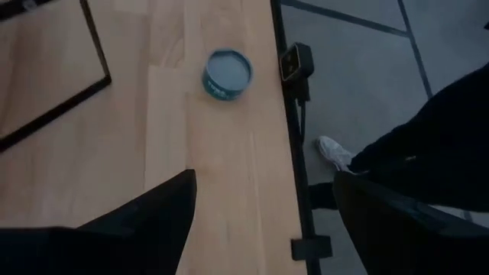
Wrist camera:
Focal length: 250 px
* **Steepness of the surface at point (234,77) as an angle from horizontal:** 3 deg
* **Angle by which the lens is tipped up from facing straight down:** 27 deg
